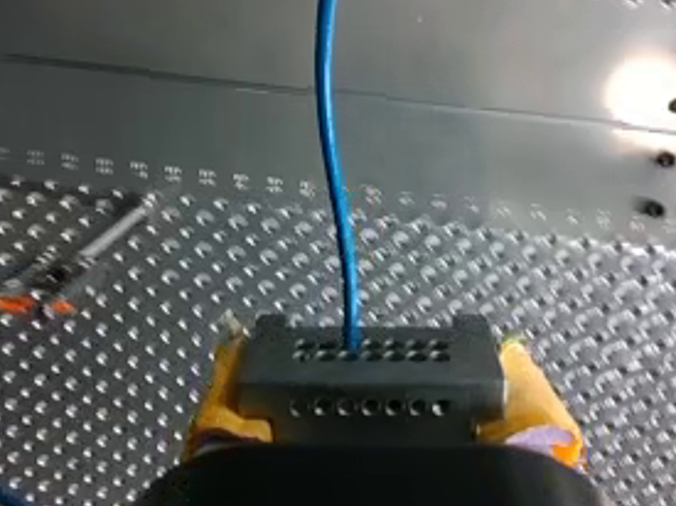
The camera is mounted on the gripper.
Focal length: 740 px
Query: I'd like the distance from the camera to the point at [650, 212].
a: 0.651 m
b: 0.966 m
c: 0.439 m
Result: c: 0.439 m
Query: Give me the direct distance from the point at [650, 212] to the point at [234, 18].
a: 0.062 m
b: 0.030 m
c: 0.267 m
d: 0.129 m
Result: c: 0.267 m
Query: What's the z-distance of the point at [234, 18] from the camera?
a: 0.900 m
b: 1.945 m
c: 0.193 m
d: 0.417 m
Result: d: 0.417 m
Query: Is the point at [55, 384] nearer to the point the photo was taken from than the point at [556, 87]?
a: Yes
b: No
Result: b: No
